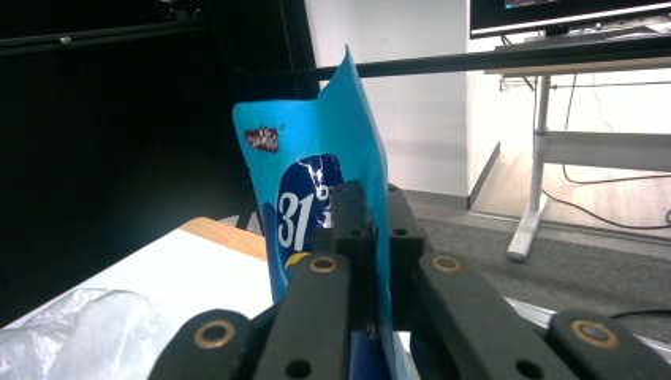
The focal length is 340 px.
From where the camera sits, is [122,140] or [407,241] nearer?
[407,241]

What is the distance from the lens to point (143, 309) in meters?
0.35

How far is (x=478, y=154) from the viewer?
1.72 m

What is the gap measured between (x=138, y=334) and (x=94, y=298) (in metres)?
0.06

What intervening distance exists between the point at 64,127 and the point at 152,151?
0.28m

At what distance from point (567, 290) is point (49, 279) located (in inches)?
68.32

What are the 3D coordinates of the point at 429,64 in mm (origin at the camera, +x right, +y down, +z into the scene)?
(262, -348, 938)

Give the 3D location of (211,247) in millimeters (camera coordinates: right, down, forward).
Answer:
(-196, 90, 546)

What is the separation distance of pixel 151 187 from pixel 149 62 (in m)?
0.47

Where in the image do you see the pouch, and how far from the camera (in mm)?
[317, 176], 149 mm

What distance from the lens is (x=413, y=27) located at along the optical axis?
4.698 feet

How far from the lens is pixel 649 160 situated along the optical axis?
1234 mm

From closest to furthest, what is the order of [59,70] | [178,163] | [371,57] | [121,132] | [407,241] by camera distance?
1. [407,241]
2. [59,70]
3. [121,132]
4. [178,163]
5. [371,57]

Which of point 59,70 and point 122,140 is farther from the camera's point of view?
point 122,140

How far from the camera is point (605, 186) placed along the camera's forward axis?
66.07 inches

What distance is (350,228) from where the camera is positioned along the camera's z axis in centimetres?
8.4

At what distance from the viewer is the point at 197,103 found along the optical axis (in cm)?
142.3

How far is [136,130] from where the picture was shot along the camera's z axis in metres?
1.26
